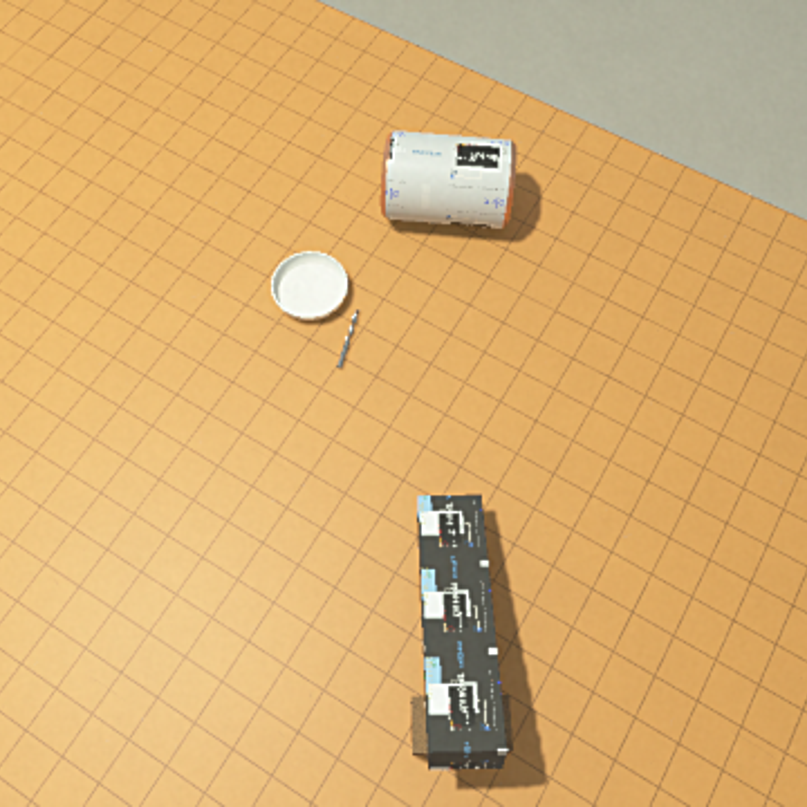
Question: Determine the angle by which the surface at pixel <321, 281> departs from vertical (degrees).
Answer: 89

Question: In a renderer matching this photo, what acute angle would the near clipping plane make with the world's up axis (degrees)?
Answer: 66

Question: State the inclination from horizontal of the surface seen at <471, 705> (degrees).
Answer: 16

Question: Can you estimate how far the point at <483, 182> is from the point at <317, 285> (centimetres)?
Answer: 16.4

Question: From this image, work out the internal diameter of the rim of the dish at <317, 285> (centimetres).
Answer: 6.2

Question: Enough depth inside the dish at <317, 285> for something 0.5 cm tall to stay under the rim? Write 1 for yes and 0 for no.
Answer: 1

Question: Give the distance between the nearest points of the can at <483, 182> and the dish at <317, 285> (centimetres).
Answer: 5.7

